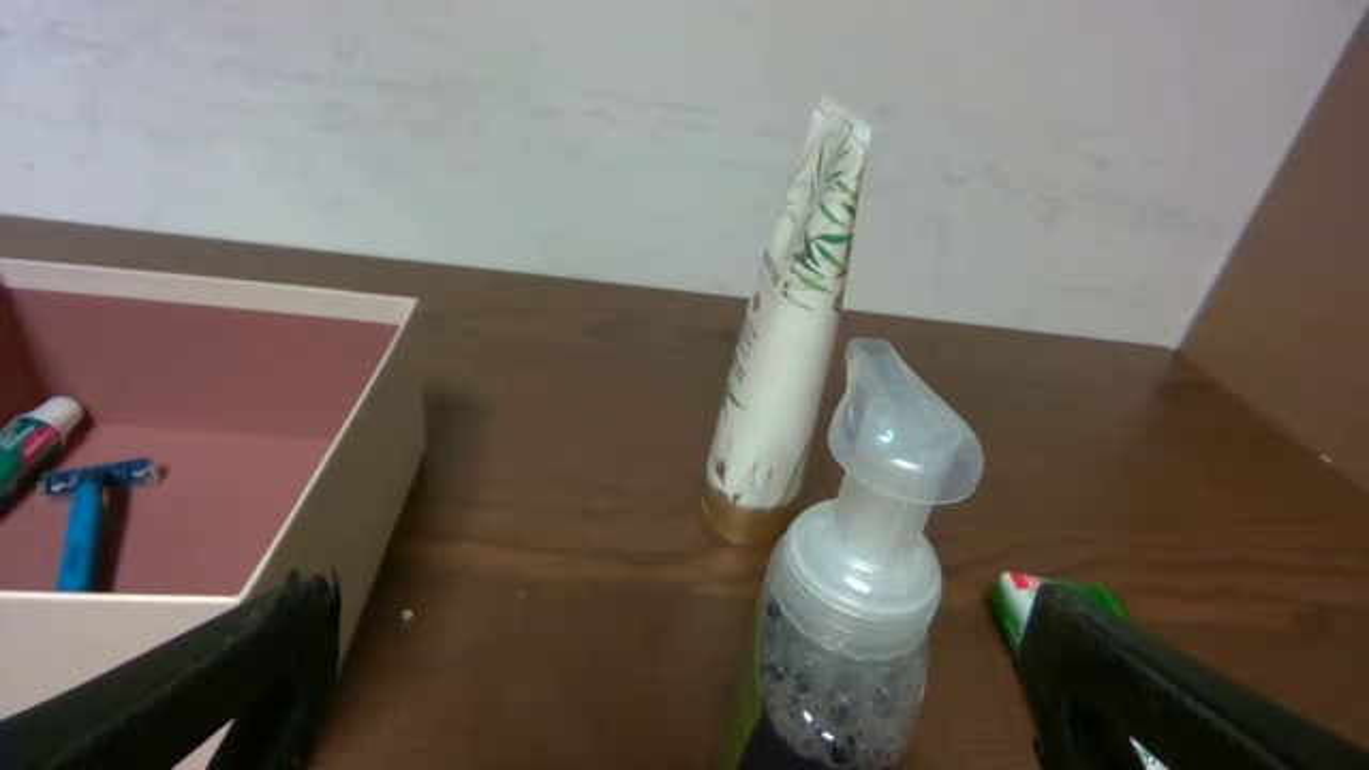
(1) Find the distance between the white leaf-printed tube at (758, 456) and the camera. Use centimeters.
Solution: 32.7 cm, roughly.
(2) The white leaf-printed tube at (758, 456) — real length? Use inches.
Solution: 8.1 in.
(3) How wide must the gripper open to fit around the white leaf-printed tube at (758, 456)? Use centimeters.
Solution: Somewhere near 3.8 cm.
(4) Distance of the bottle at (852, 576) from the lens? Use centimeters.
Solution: I'd say 16.6 cm.
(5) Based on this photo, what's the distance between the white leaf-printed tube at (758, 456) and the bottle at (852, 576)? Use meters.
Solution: I get 0.161 m.
